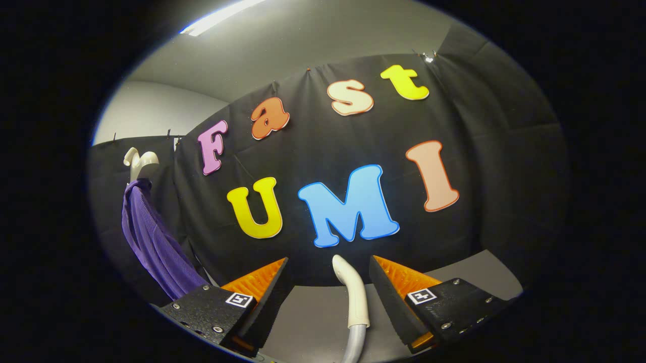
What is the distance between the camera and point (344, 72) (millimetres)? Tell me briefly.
Relative to the camera, point (344, 72) sits at a depth of 630 mm.
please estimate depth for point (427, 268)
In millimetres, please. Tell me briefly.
Along the camera's viewing axis, point (427, 268) is 522 mm out.
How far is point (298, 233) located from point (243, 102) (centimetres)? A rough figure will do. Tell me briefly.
Point (298, 233) and point (243, 102) sit about 90 cm from each other.
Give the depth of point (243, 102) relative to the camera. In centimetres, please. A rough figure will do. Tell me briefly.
The distance between the lens and point (243, 102) is 76 cm.
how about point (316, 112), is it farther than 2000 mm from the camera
no
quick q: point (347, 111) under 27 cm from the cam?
no
